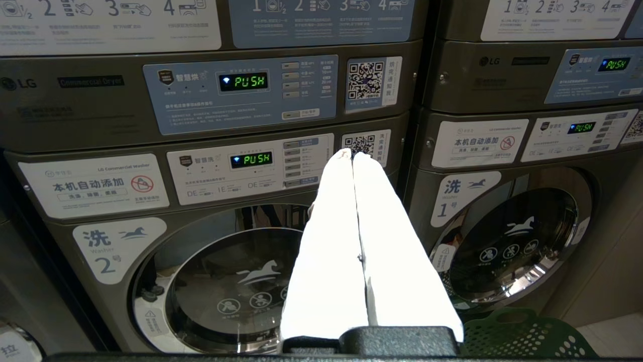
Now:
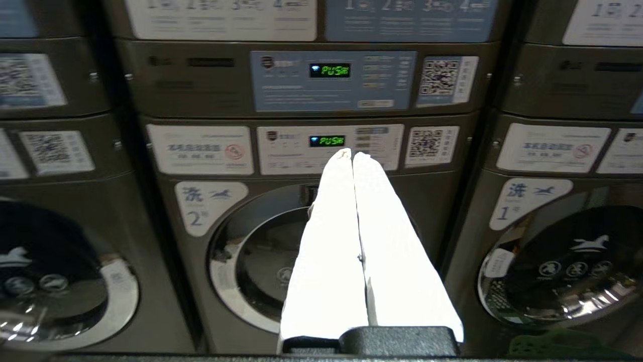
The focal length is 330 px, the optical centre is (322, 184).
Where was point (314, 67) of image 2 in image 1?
[225, 79]
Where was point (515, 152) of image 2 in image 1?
[447, 149]
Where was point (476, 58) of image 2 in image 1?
[400, 58]
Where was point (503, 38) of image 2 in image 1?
[424, 36]
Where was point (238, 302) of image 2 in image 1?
[176, 345]
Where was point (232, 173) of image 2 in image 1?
[144, 208]
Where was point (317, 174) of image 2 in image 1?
[247, 196]
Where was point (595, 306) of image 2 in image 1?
[527, 281]
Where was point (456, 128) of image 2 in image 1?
[388, 132]
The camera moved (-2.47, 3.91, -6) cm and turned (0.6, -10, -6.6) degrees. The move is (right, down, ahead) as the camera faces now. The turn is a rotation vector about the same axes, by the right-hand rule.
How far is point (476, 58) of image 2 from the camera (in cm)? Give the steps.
In image 1: (400, 58)
Lens distortion: small
Corrected for the turn = (400, 58) rotated by (-0.6, 10, 6.6) degrees = (479, 68)
Disparity in y = 68 - 58 = 10 px
Pixels from centre = 68 - 184 = -116 px
Depth = (focal length * move down - pixels from centre * move ahead) / disparity = (330 * 3.91 - (-116) * (-6)) / 10 = (1290.3 - 696) / 10 = 594.3 / 10 = 59.4 cm
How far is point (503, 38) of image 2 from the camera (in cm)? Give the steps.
In image 1: (424, 36)
Lens distortion: small
Corrected for the turn = (424, 36) rotated by (-0.6, 10, 6.6) degrees = (509, 46)
Disparity in y = 46 - 38 = 8 px, too small to triangulate
Depth by eye: about 60.3 cm
